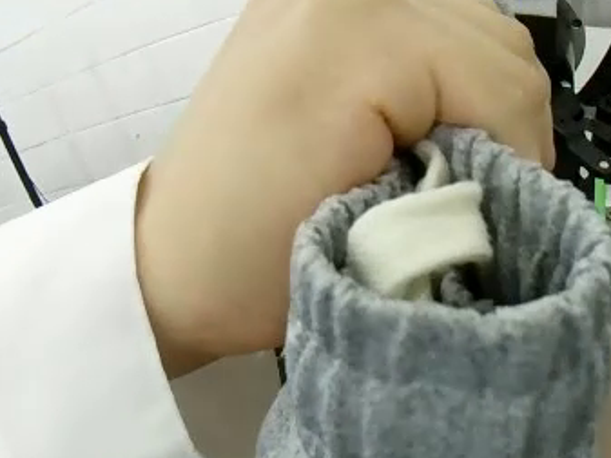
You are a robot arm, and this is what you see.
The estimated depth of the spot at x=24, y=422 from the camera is 14.3 centimetres.
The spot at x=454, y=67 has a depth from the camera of 12.7 centimetres.
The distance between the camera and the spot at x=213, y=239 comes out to 13.0 centimetres.
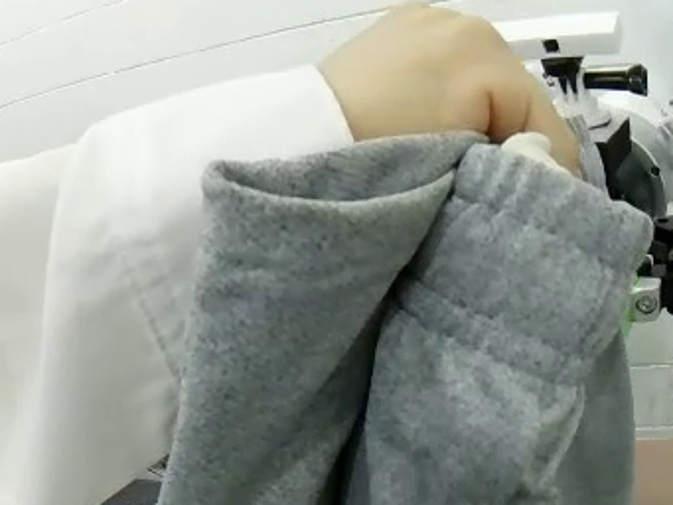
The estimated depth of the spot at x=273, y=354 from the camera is 12.1 centimetres.
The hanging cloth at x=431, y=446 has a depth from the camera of 12.4 centimetres.
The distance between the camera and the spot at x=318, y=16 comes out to 177.1 centimetres.
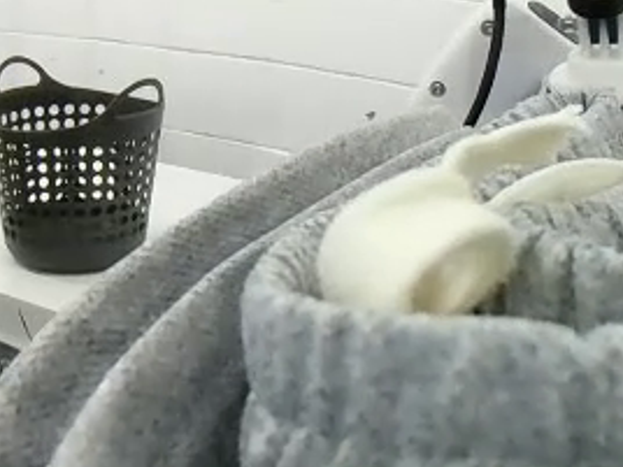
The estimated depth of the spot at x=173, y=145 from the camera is 195.8 centimetres.
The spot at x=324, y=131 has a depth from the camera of 181.9 centimetres.
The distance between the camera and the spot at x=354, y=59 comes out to 176.3 centimetres.
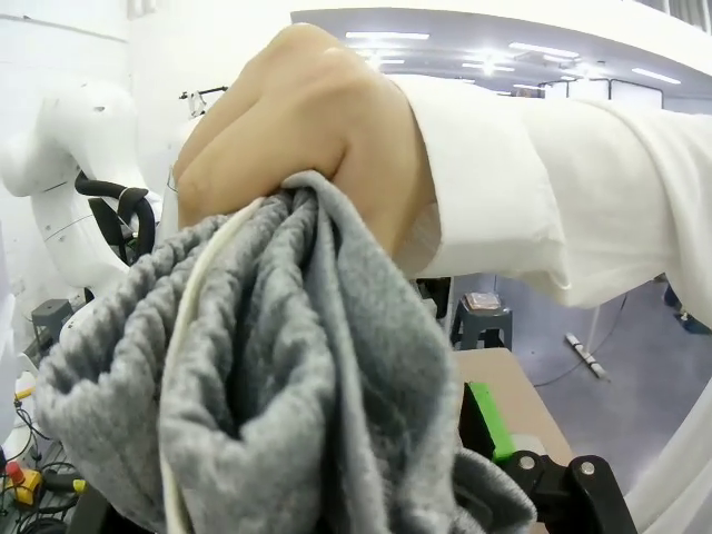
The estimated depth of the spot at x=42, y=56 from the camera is 205.4 centimetres.
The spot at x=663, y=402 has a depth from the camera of 172.6 centimetres.
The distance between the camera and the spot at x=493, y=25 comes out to 370.3 centimetres.
